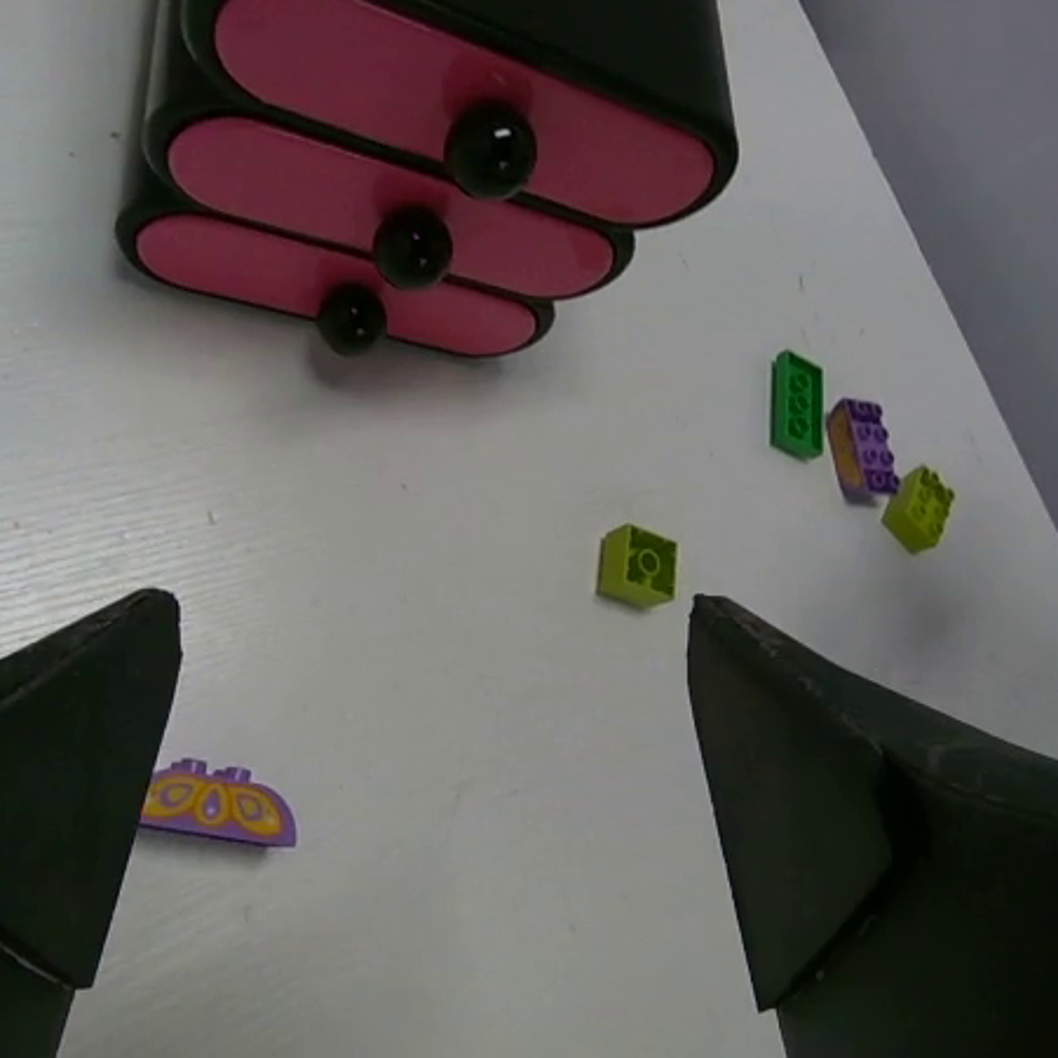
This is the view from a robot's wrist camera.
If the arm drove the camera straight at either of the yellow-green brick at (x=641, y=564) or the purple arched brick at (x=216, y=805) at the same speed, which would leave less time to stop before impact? The purple arched brick.
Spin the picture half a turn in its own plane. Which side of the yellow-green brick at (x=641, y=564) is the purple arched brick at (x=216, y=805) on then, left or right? Right.
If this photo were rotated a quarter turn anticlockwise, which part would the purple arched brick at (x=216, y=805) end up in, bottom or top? Bottom.
